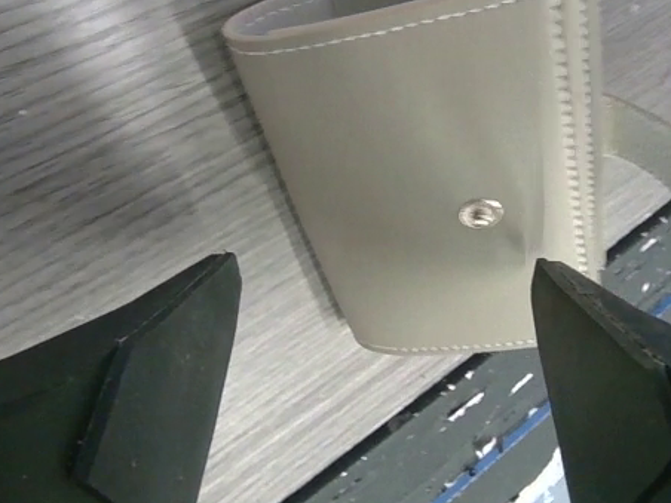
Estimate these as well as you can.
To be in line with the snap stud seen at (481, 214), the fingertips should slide 0.9 inches right.
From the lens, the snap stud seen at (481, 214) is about 5.8 inches away.
